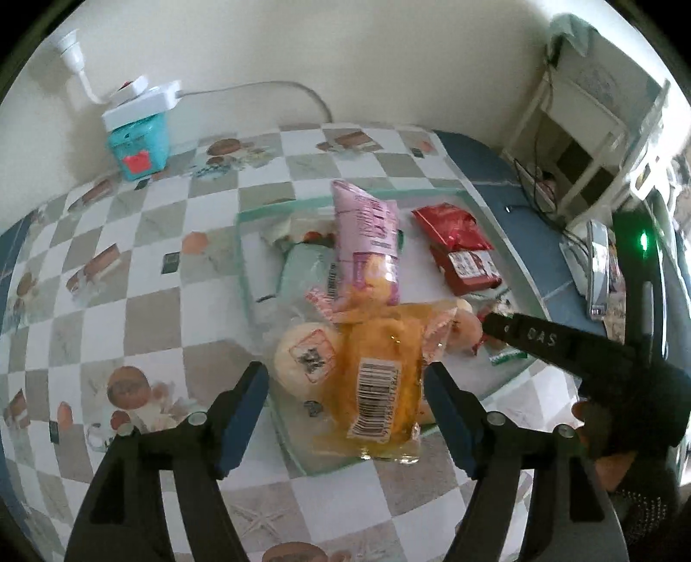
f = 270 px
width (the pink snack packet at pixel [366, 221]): 4.6 cm
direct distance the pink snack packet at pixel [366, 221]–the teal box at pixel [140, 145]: 32.1 cm
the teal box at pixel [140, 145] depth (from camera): 22.7 cm
